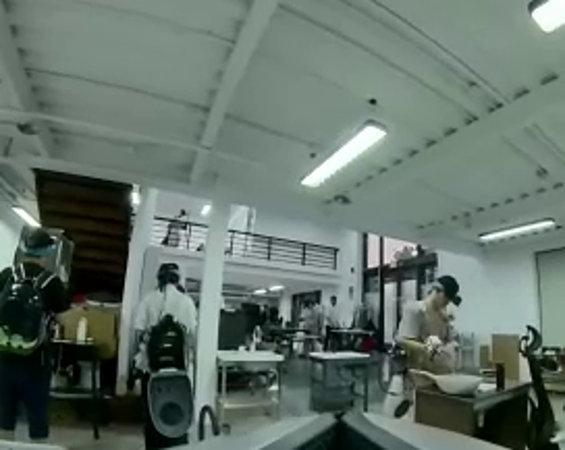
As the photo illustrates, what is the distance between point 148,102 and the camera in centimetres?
255.9

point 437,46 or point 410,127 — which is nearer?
point 437,46

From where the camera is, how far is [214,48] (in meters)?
1.986

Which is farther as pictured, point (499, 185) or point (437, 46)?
point (499, 185)

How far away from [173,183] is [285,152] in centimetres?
132.4

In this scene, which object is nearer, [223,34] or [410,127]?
[223,34]

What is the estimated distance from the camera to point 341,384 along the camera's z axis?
3.710 metres

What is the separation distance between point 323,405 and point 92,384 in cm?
257.0

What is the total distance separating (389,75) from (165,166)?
8.447 ft

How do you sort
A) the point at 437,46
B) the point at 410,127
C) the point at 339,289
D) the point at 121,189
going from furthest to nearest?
the point at 339,289 > the point at 121,189 > the point at 410,127 > the point at 437,46

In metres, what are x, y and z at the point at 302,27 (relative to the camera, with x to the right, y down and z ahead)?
(0.080, -1.185, 1.758)

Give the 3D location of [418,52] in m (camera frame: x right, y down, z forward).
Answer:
(0.811, -1.117, 1.757)

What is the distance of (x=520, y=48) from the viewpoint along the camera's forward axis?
1490 mm

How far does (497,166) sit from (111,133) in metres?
3.942

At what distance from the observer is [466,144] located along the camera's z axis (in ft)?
7.512

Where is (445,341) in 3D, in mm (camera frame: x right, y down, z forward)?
(1167, 842, 1970)

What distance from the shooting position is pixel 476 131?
7.211ft

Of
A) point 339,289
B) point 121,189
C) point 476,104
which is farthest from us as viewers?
point 339,289

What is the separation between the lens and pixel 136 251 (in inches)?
139.61

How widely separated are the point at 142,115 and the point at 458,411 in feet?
10.797

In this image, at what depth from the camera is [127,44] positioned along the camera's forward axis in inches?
76.89

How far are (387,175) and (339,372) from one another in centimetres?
253.2

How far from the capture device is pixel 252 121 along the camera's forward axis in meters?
2.732
